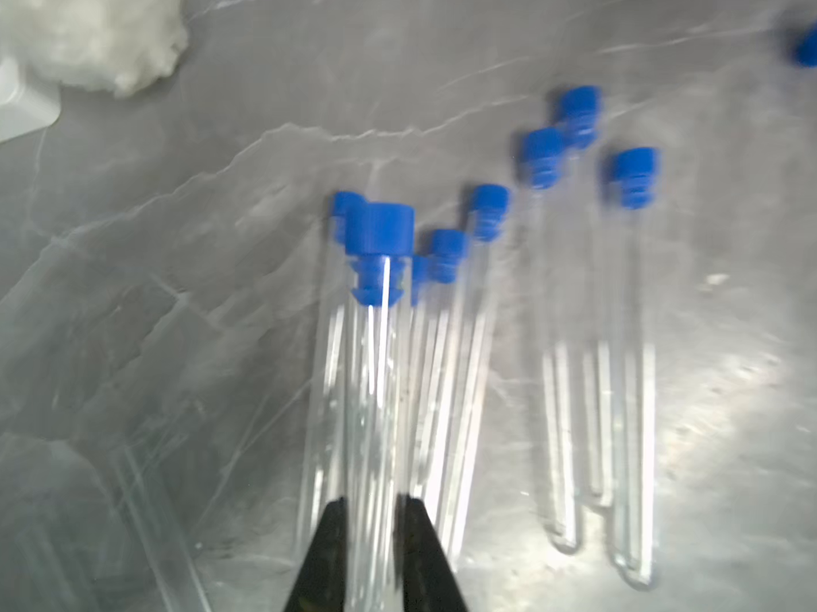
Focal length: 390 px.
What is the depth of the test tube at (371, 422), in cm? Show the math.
True size ≈ 2.8 cm
Endpoints: (346, 422), (407, 423)
Size in pixels = √((407 - 346)² + (423 - 422)²) = 61 px
Depth = focal length · true size / size in pixels = 390 · 2.8 / 61 = 17.9 cm
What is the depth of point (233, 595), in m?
0.18
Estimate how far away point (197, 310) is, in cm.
19.4
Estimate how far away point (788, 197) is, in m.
0.15
